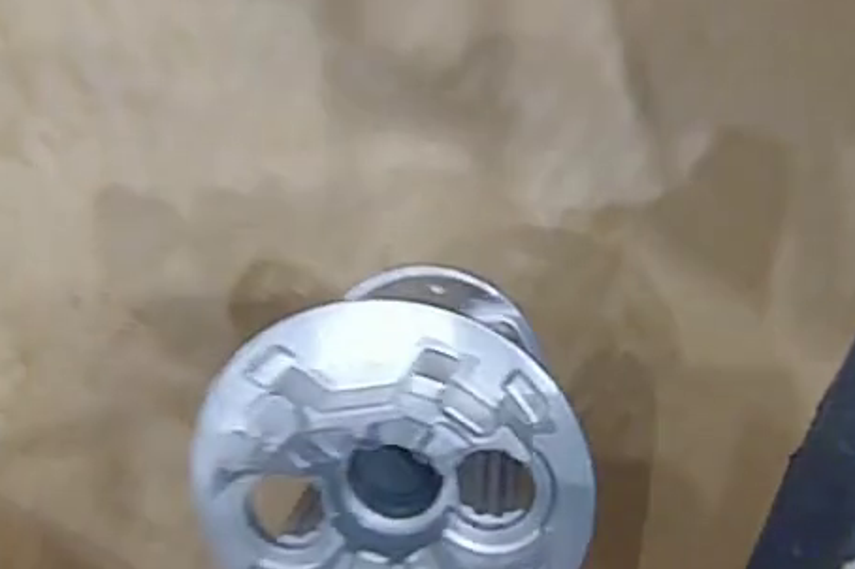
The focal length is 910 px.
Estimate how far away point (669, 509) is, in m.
0.189
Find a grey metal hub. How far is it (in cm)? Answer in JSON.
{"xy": [413, 422], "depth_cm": 12.9}
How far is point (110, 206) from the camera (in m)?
0.180
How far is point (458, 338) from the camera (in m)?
0.129
